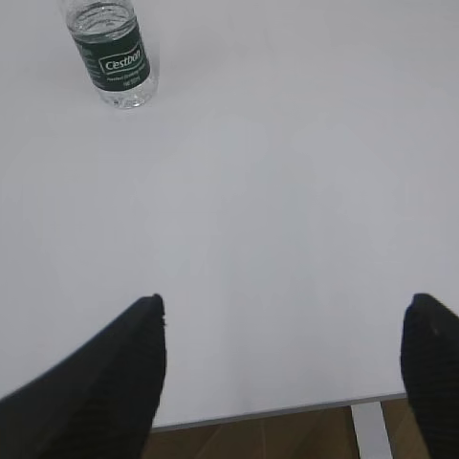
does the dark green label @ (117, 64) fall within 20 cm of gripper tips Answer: No
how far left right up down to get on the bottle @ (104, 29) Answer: 14.3 cm left and 4.9 cm up, roughly.
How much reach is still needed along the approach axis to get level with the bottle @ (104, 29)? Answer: The bottle @ (104, 29): 33.9 cm.
